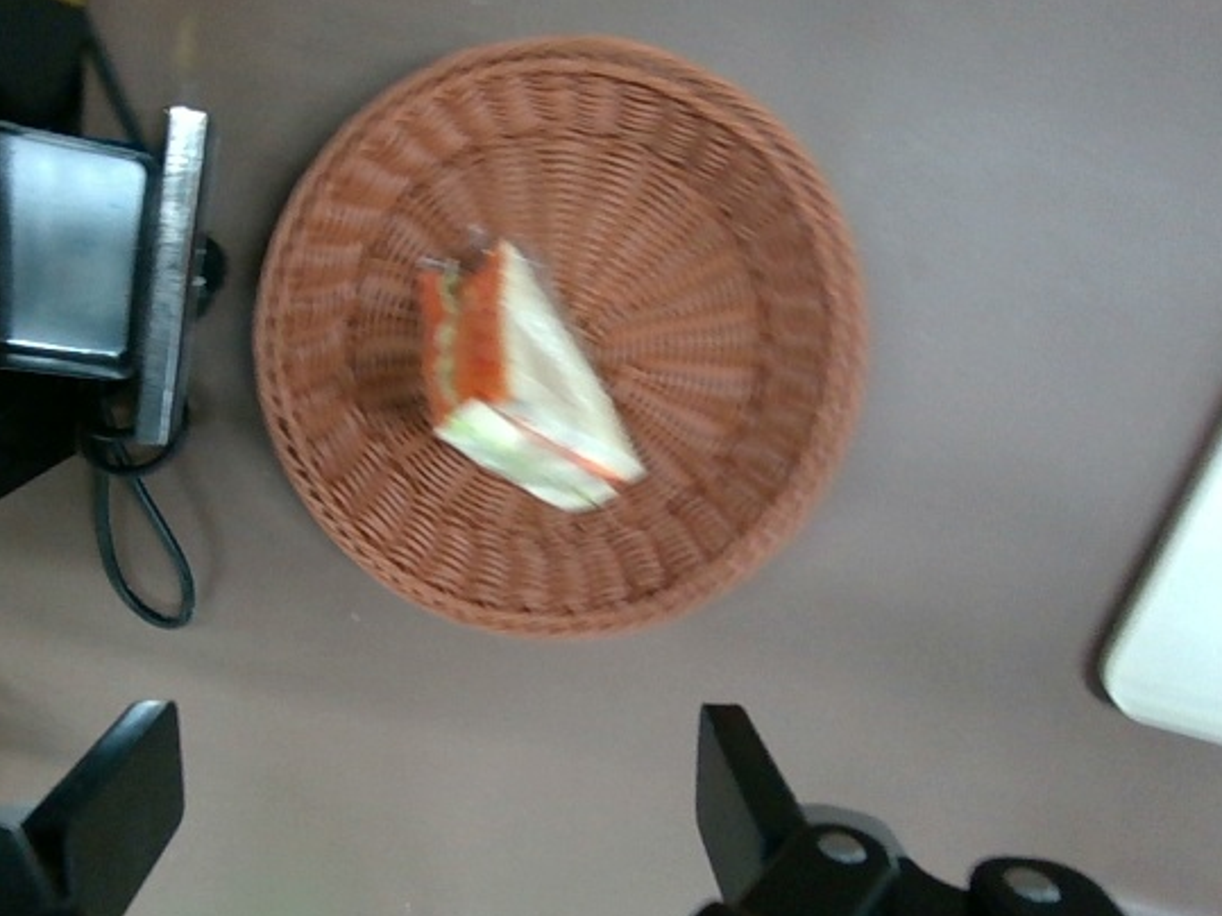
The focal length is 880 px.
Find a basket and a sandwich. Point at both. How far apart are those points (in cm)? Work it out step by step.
Basket: pixel (733, 332), depth ≈ 46.0 cm
Sandwich: pixel (515, 379), depth ≈ 35.4 cm
Offset in the image plane ≈ 11.8 cm
Depth offset = 46.0 - 35.4 = 10.6 cm
Straight-line distance = √(offset in the image plane² + depth offset²) = √(11.8² + 10.6²) = 15.9 cm
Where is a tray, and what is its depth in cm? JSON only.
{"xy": [1177, 626], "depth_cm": 51.2}
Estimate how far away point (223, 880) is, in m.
0.57
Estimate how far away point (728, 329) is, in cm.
45.9
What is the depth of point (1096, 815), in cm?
55.1
